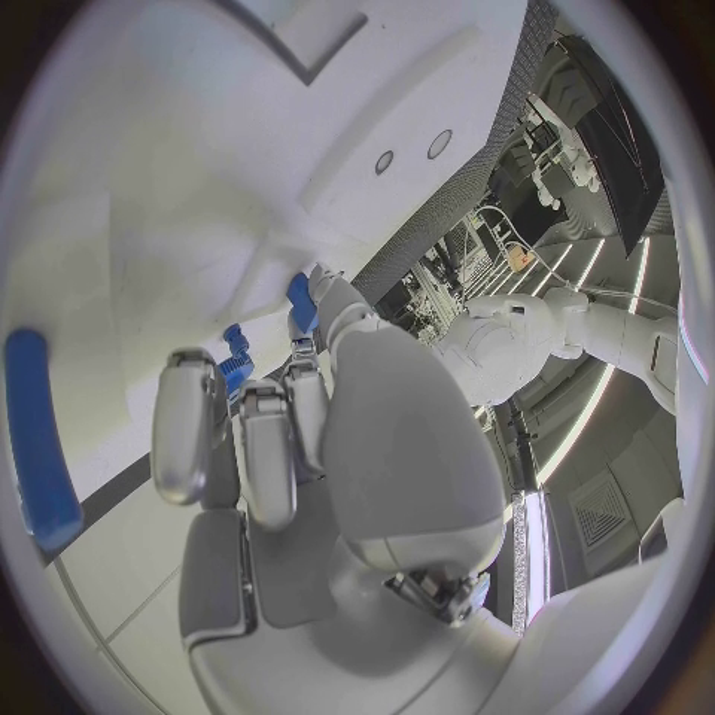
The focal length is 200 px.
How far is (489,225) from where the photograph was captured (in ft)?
10.354

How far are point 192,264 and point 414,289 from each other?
2054mm

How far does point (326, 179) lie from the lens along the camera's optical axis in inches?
3.01

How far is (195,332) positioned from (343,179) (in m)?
0.103

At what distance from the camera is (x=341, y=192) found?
89 millimetres

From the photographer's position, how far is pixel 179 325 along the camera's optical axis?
0.080m

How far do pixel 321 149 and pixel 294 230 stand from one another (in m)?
0.037

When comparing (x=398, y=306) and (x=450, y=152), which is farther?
(x=398, y=306)

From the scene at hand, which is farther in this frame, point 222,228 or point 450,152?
point 450,152

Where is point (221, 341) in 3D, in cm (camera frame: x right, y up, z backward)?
(-9.3, 1.0, -12.8)

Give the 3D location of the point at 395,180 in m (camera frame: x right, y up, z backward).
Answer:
(0.029, 0.092, -0.110)

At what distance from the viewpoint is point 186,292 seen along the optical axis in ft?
0.232

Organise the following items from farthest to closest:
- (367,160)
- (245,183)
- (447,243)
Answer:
1. (447,243)
2. (367,160)
3. (245,183)

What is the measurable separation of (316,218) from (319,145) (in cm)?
3.7

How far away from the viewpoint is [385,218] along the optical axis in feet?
0.504

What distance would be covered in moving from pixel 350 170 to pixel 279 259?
55 millimetres

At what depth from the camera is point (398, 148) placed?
8.3cm

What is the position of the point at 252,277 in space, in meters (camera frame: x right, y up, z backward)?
(-0.054, 0.036, -0.101)

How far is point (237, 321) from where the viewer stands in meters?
0.125

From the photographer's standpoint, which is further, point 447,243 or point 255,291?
point 447,243

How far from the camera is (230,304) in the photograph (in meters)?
0.104

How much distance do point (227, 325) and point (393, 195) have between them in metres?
0.138

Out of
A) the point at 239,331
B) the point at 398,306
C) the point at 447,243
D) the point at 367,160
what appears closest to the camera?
the point at 367,160
